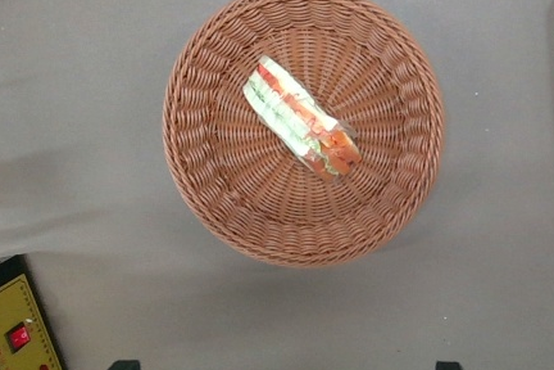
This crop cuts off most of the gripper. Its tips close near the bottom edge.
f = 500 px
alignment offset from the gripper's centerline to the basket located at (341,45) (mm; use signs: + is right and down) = (28, -165)
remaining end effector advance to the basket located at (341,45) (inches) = 16.0
